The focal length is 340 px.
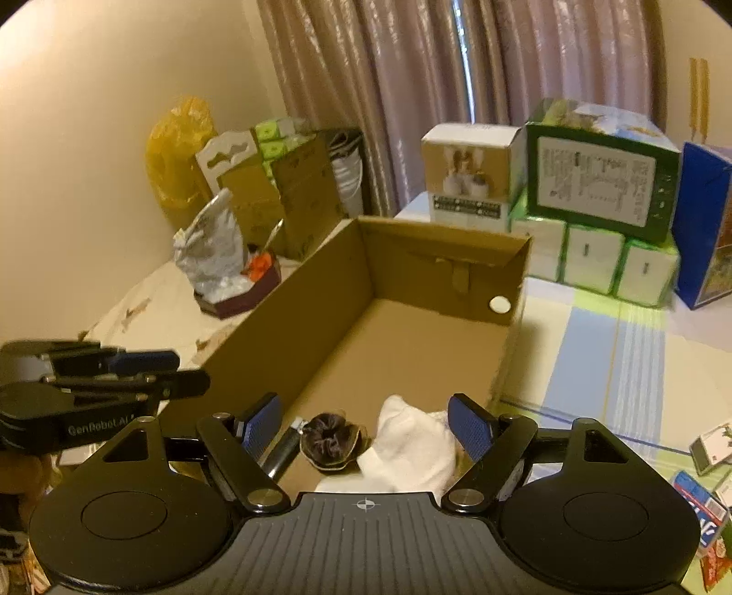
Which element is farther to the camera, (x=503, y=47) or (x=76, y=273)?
(x=76, y=273)

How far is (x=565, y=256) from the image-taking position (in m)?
0.407

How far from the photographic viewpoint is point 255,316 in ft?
1.000

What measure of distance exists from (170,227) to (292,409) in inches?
58.32

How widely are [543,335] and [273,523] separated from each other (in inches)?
16.04

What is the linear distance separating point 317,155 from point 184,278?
2.442 ft

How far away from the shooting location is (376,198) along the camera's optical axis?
5.535ft

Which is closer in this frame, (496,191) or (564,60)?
(496,191)

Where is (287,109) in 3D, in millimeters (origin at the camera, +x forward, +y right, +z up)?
(1623, -428, 1154)

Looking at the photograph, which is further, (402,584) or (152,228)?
(152,228)

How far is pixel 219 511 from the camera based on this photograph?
0.166 ft

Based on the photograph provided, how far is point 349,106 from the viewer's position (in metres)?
1.473

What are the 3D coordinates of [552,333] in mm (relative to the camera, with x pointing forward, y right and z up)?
(380, 233, -21)

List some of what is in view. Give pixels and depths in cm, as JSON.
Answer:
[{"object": "open cardboard box", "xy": [439, 256], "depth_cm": 38.0}, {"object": "white cloth", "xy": [407, 451], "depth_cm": 26.9}, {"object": "dark scrunchie", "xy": [330, 440], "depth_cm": 29.9}]

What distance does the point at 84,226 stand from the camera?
107.3cm

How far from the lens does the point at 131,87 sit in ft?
3.273

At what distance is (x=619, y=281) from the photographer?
0.373 metres

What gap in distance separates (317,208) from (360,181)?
339mm
